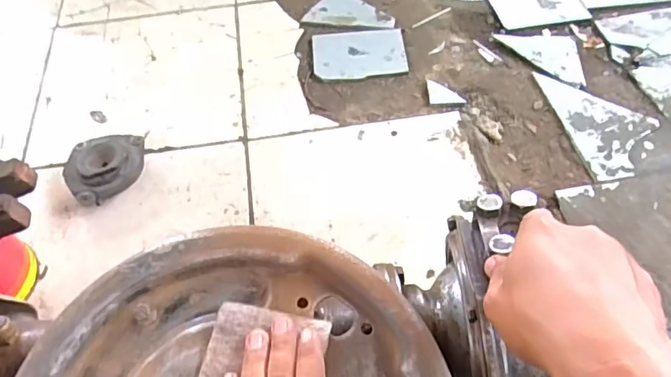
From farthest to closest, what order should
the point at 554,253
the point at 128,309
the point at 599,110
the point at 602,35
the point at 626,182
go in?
1. the point at 602,35
2. the point at 599,110
3. the point at 626,182
4. the point at 128,309
5. the point at 554,253

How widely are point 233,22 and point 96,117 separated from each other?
0.335m

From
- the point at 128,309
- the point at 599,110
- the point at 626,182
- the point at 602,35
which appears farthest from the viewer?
the point at 602,35

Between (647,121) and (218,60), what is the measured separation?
796 mm

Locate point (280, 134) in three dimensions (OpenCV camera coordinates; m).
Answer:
(-0.099, -0.097, 0.926)

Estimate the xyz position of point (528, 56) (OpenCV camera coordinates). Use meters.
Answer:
(0.372, -0.255, 0.990)

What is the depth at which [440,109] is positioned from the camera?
3.123 feet

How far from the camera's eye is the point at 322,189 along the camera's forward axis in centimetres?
87.0

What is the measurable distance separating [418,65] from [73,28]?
0.716 meters

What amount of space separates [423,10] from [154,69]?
1.846 feet

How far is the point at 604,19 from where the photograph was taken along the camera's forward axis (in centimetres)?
102.2

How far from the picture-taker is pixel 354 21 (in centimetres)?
104.9

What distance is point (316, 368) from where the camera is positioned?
338 millimetres

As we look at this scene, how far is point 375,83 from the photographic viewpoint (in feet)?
3.211

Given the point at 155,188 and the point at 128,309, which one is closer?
the point at 128,309

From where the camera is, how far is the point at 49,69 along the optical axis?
1.006 meters

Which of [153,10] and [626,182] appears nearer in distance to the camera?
[626,182]

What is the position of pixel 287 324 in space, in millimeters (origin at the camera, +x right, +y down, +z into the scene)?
(-34, 96, 362)

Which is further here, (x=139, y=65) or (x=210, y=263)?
(x=139, y=65)

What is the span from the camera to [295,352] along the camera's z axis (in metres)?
0.351

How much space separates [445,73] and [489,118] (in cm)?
12.9

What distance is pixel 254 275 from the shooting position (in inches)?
15.55

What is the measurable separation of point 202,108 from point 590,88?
0.731 m
